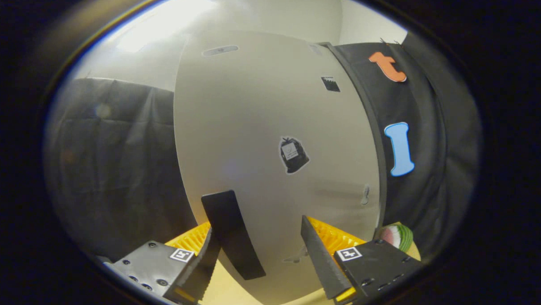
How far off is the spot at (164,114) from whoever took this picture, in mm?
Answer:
Approximately 698 mm.
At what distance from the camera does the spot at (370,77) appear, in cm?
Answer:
Close to 55.2 cm.
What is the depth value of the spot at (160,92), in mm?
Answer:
The spot at (160,92) sits about 671 mm away.
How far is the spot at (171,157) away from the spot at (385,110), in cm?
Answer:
Around 121.5 cm.
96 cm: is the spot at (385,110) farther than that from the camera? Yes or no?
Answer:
No.
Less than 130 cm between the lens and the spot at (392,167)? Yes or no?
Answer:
Yes.
